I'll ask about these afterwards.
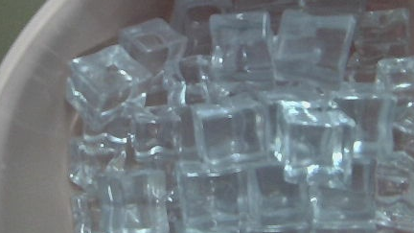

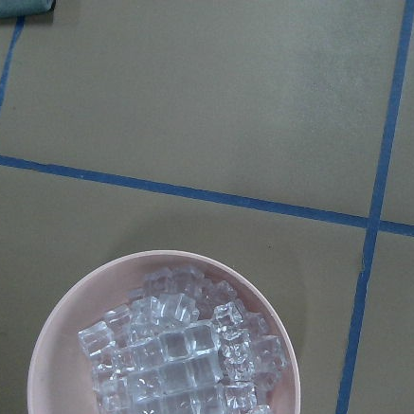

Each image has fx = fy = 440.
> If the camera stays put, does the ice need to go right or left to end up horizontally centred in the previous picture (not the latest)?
Left
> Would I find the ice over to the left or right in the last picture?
Left
